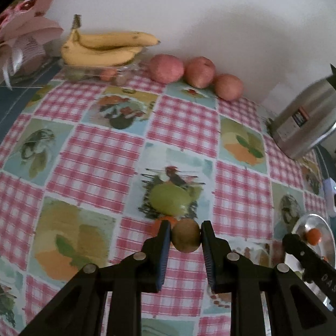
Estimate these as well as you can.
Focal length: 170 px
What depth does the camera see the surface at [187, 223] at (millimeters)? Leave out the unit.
112
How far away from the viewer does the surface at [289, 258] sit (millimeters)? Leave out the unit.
208
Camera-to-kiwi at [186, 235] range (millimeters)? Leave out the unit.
106
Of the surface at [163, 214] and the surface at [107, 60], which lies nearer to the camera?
surface at [163, 214]
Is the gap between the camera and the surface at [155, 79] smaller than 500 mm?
yes
